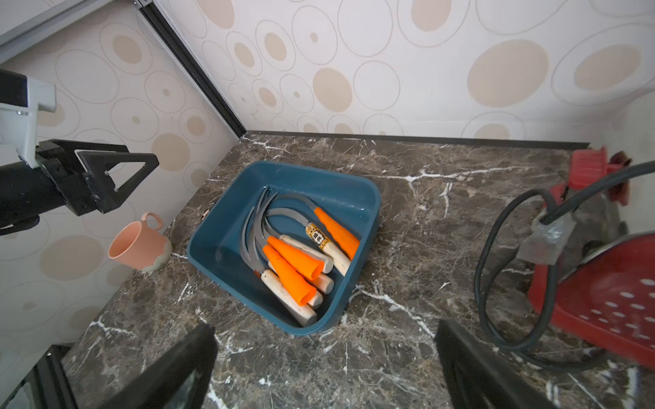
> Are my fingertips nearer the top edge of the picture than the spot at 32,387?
yes
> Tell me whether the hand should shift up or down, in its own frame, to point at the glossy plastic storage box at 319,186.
down
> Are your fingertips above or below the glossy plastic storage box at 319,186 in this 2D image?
below
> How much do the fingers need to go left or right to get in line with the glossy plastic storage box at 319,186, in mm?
left by 18 mm
